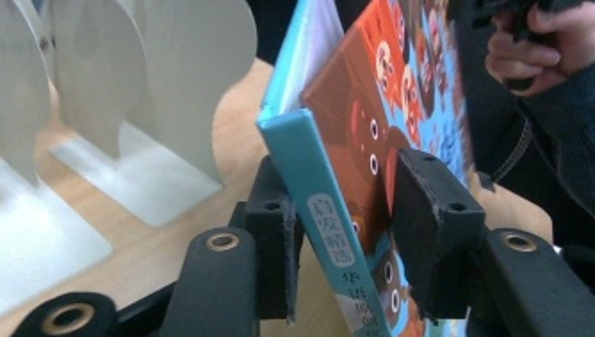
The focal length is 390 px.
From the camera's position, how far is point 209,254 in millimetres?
69

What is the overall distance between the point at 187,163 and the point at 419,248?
0.33 m

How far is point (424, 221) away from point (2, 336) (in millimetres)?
252

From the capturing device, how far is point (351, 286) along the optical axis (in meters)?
0.09

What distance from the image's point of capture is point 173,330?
0.05 meters

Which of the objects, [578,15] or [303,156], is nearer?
[303,156]

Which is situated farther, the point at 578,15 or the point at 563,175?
the point at 563,175

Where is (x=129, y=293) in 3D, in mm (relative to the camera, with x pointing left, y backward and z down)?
(112, -261, 83)

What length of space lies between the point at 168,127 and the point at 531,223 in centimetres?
45.0

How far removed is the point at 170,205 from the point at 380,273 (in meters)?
0.27

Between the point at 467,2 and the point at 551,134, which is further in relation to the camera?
the point at 551,134

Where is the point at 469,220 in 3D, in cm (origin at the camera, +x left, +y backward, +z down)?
(-3.2, -7.0, 1.0)

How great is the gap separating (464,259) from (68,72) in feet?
1.12

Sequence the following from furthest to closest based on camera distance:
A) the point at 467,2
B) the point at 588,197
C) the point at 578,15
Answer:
the point at 588,197, the point at 578,15, the point at 467,2

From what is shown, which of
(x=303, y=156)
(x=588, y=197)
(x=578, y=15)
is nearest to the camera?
(x=303, y=156)

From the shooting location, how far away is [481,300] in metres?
0.07

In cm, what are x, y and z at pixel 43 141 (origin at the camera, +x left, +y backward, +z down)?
(22.8, -35.5, -2.4)

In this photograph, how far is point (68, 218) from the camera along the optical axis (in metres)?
0.29

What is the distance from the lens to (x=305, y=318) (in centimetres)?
27.9

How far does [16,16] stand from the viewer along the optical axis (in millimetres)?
212

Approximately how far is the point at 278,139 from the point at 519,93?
13.76 inches

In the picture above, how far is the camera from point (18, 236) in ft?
0.89

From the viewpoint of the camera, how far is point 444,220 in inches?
2.77
